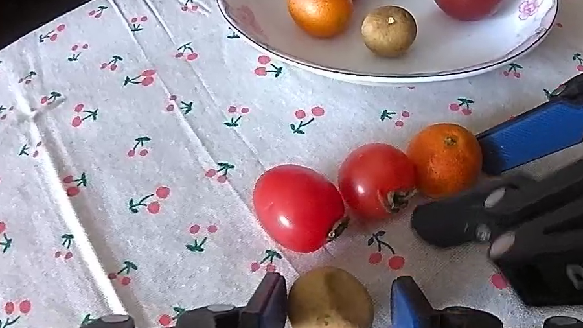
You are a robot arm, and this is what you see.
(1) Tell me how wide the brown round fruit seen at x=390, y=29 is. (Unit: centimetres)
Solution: 2.5 centimetres
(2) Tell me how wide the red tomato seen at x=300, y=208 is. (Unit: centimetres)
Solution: 2.9 centimetres
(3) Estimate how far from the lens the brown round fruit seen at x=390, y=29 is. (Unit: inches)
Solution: 8.6 inches
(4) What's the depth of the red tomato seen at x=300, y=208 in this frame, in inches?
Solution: 6.5 inches
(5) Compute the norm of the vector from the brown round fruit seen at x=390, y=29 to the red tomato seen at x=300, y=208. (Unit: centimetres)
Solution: 10.2 centimetres
